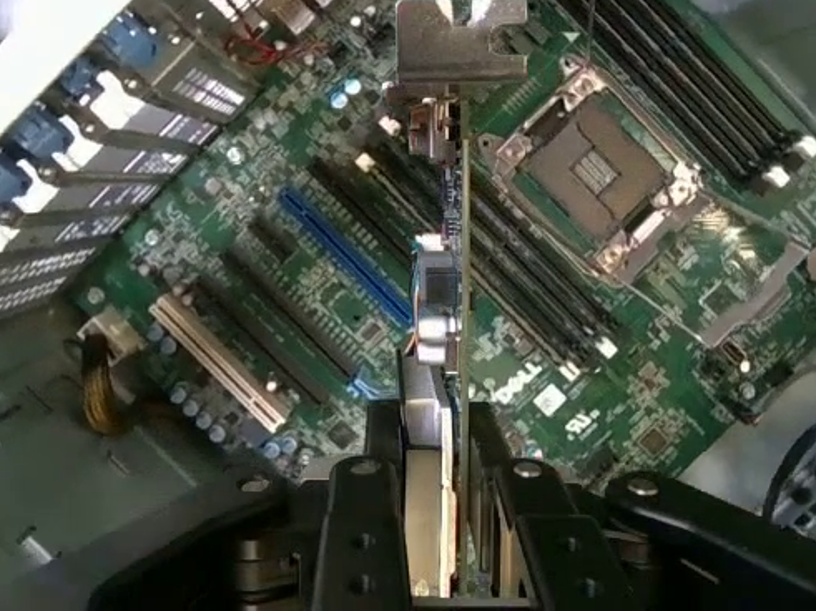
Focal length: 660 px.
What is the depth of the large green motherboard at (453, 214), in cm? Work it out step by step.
Actual span: about 28.3 cm
Endpoints: (290, 62), (704, 449)
Apparent span = sqrt((704 - 290)^2 + (449 - 62)^2) = 567 px
Distance = focal length * actual span / apparent span = 660 * 28.3 / 567 = 32.9 cm
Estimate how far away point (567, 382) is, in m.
0.326
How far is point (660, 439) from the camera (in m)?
0.327
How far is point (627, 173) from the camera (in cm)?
31.8
